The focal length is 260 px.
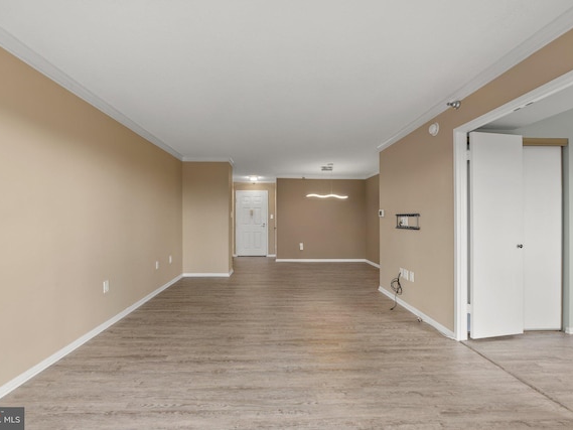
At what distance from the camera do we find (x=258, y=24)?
1.66 m

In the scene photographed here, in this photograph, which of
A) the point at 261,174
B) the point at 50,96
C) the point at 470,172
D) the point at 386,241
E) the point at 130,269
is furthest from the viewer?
the point at 261,174

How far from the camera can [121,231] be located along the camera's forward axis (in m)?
3.17

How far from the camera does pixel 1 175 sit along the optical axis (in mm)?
1723

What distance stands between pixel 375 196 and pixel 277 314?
472cm

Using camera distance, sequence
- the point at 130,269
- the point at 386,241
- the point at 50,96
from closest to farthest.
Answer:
1. the point at 50,96
2. the point at 130,269
3. the point at 386,241

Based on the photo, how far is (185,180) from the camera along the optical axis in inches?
214

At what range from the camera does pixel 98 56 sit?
1.96 metres

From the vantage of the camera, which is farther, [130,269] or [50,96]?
[130,269]

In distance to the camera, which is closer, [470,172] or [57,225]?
[57,225]

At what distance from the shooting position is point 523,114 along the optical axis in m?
2.54

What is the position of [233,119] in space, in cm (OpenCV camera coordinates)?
(-66, -118, 323)

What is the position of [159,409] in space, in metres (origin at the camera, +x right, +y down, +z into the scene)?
(-0.82, 1.25, 1.67)

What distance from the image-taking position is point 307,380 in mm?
2013

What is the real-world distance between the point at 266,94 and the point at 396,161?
2.39 meters

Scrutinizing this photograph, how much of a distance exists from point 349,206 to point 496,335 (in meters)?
5.15

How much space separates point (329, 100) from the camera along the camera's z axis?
273 centimetres

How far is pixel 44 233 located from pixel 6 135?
766 mm

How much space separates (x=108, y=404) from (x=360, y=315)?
270cm

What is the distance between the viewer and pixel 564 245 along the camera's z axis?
2941mm

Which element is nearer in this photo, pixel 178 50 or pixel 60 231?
pixel 178 50

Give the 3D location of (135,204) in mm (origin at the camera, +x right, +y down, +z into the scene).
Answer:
(-2056, -137, 3518)

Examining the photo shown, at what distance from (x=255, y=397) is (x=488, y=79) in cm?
308
